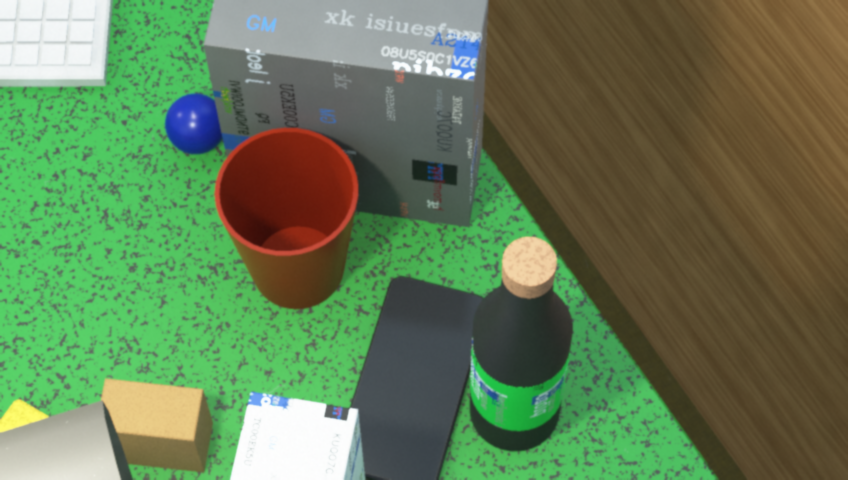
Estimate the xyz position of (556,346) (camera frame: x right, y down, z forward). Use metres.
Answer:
(0.078, 0.063, 1.141)

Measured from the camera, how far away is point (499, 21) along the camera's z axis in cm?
223.5

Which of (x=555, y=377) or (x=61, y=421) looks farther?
(x=555, y=377)

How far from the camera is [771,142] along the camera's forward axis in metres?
1.73

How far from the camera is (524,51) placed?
2.21 meters

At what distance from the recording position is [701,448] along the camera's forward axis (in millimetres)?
2267

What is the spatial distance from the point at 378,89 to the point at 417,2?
5.8 centimetres

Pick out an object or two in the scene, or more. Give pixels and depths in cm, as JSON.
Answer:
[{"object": "cup", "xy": [289, 213], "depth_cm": 132.4}]

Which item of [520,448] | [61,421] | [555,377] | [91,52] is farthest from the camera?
[91,52]

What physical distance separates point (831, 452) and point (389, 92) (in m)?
0.94

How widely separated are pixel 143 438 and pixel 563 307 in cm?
28.1

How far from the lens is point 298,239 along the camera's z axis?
1.33 metres

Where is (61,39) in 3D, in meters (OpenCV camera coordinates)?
(-0.260, -0.144, 1.390)

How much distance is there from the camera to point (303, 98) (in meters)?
1.21

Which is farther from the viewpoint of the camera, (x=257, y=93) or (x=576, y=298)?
(x=576, y=298)

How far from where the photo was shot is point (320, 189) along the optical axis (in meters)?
1.29

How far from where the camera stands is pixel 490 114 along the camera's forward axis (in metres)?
2.45
